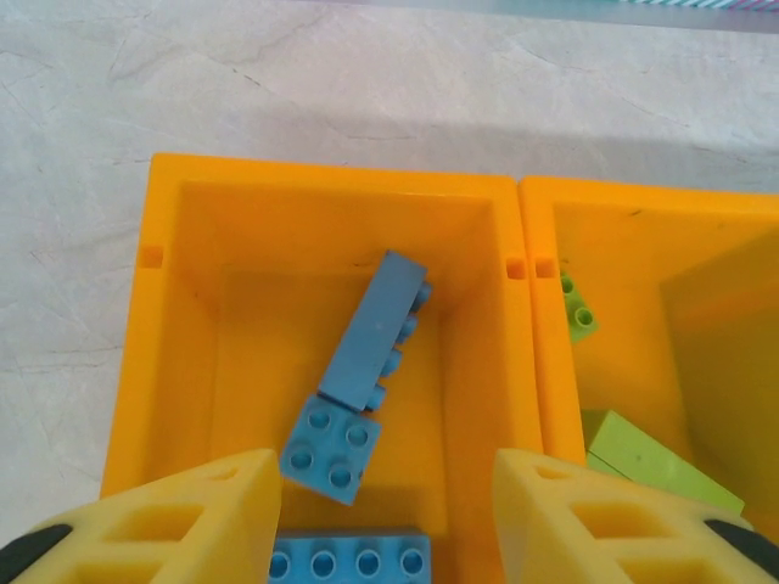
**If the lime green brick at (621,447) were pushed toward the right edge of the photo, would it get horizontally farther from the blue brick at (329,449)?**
yes

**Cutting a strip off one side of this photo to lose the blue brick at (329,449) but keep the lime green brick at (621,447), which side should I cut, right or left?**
left

